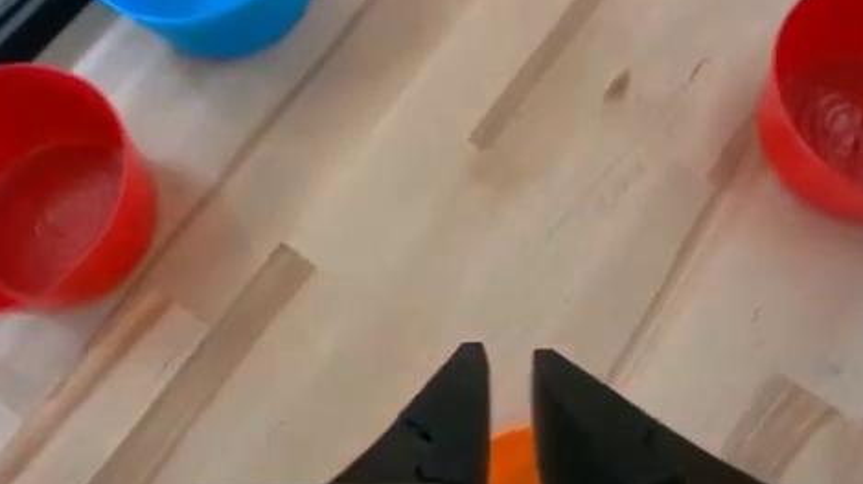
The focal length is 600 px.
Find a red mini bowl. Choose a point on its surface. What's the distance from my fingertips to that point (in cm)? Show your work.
Where the fingertips would meet: at (516, 372), depth ≈ 11.0 cm
Red mini bowl: at (11, 188), depth ≈ 30.2 cm
Forward = object depth − fingertip depth = 30.2 − 11.0 = 19.2 cm
Right of the fingertips ≈ -24.1 cm
Down from the fingertips ≈ -6.0 cm
Distance = √(forward² + right² + down²) = √(19.2² + (-24.1)² + (-6.0)²) = 31.4 cm
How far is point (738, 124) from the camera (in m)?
0.296
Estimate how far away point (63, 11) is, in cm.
33.0
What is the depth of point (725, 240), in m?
0.281
